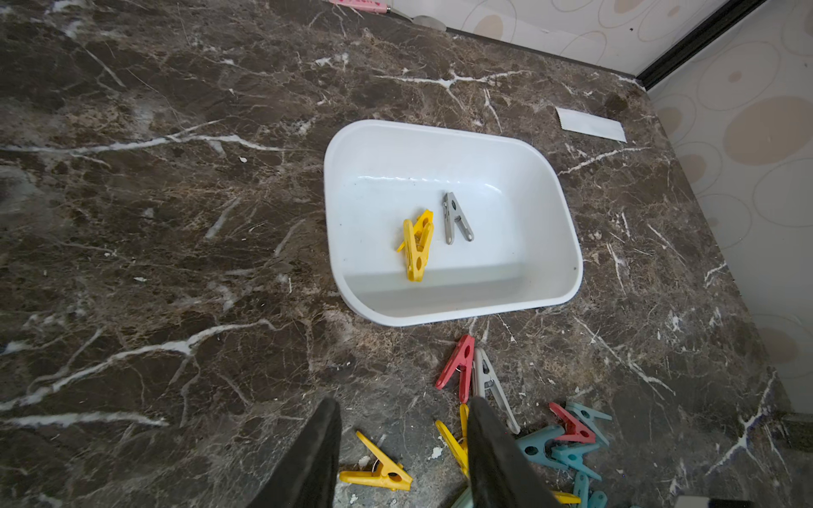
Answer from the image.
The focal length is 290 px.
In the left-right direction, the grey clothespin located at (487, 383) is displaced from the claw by 80 mm to the right.
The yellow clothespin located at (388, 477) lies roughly 163 mm from the fingertips.
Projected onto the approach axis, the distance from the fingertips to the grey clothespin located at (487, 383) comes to 126 mm.
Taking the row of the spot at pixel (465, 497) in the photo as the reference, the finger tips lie above it.
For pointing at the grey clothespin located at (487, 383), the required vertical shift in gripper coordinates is down.
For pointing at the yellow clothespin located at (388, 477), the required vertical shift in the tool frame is down.
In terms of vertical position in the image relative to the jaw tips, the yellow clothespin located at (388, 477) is further down.
